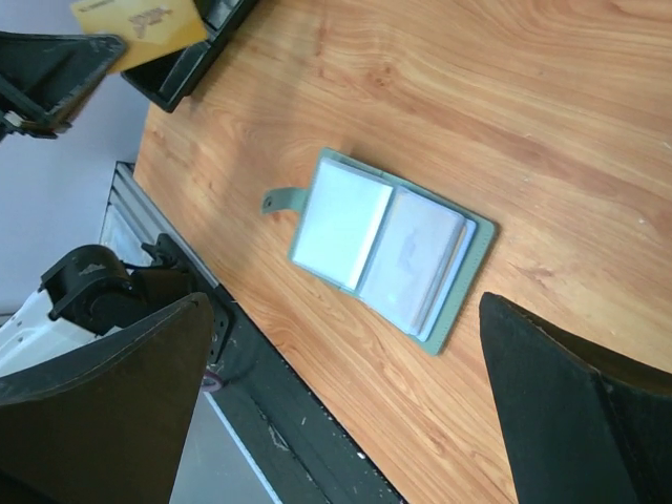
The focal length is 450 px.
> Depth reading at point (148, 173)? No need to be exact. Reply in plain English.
The camera is 66 cm from point (148, 173).
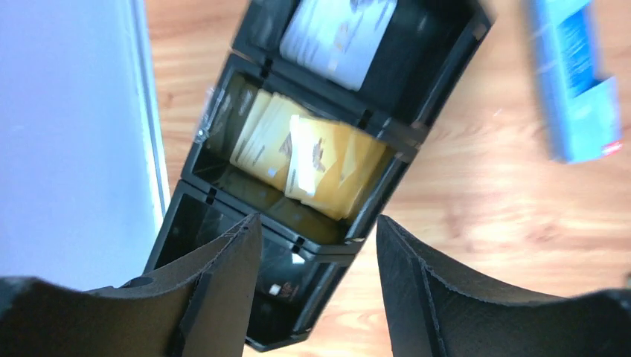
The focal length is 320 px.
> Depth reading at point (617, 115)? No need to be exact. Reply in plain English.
The camera is 29 cm from point (617, 115).
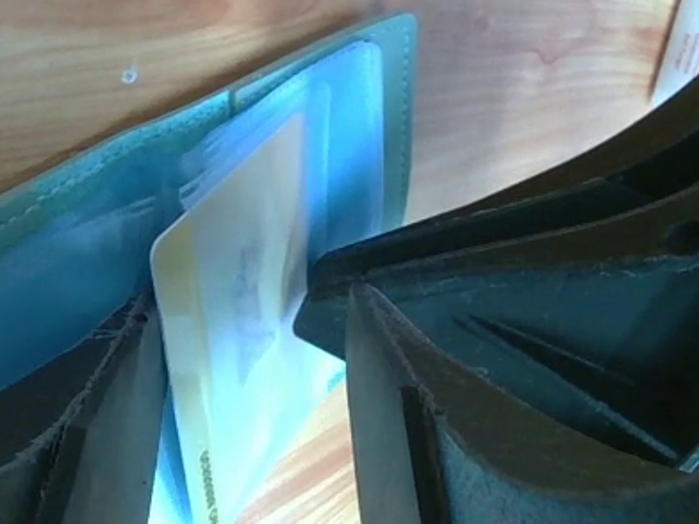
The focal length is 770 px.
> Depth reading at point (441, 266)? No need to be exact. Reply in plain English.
The camera is 16 cm from point (441, 266).
